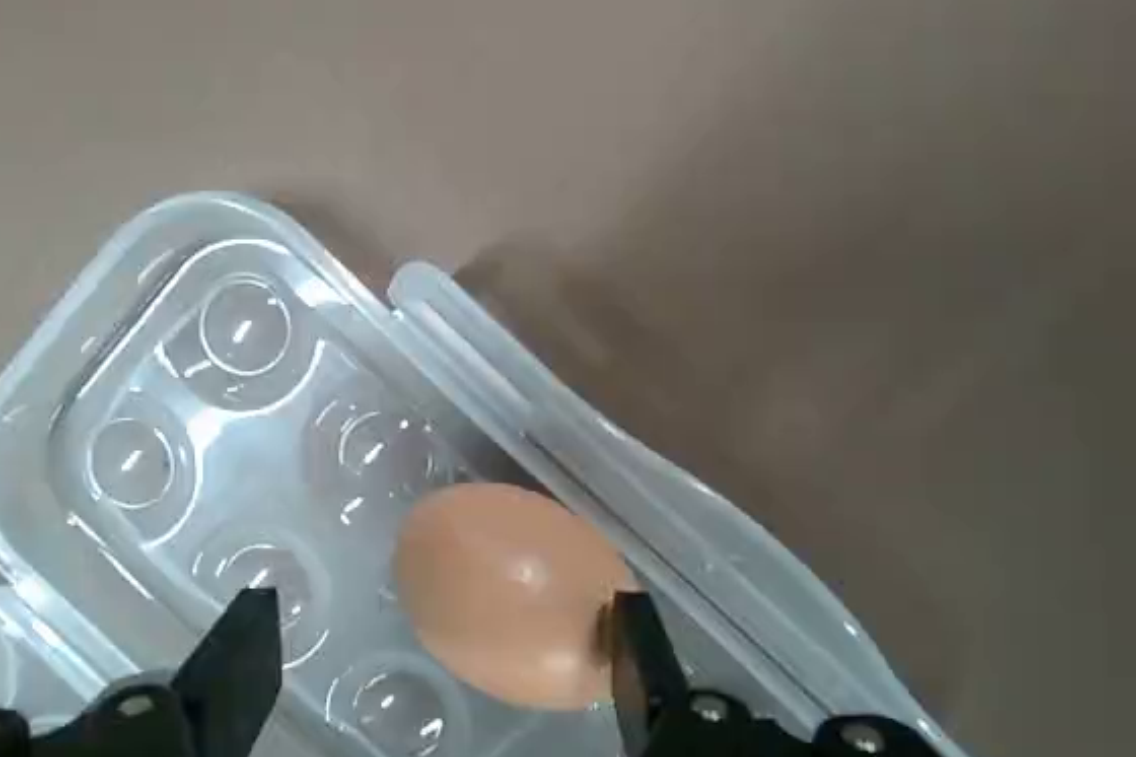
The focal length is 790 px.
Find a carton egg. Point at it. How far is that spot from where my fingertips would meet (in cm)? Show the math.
Where the fingertips would meet: pixel (448, 619), depth ≈ 15.6 cm
Carton egg: pixel (508, 595), depth ≈ 16.1 cm
Forward = object depth - fingertip depth = 16.1 - 15.6 = 0.5 cm
Right of the fingertips ≈ 1.2 cm
Down from the fingertips ≈ -0.3 cm
Total distance = √(forward² + right² + down²) = √(0.5² + 1.2² + (-0.3)²) = 1.3 cm
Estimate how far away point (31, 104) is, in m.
0.198
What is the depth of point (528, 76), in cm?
18.7
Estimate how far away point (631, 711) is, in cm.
12.1
